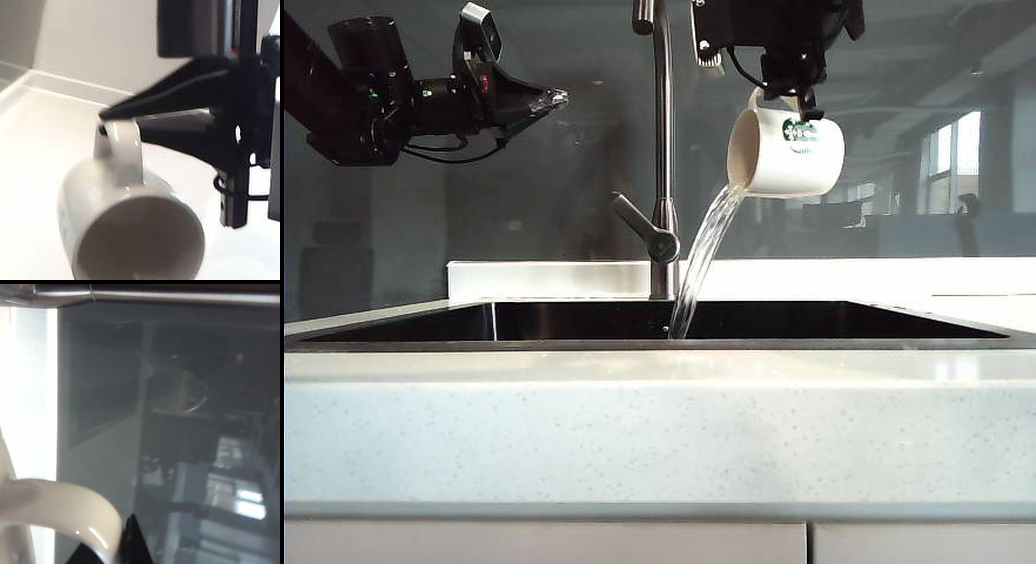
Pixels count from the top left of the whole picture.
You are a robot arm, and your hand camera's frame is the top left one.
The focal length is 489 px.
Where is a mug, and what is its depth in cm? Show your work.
Location: (131, 236)
Edge pixels: (67, 258), (171, 189)
Apparent size = √((171 - 67)² + (258 - 189)²) = 125 px
Physical size ≈ 7.9 cm
Distance = focal length × physical size / apparent size = 489 × 7.9 / 125 = 30.9 cm
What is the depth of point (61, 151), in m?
0.960
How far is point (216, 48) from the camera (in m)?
0.156
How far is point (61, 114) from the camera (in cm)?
121.0
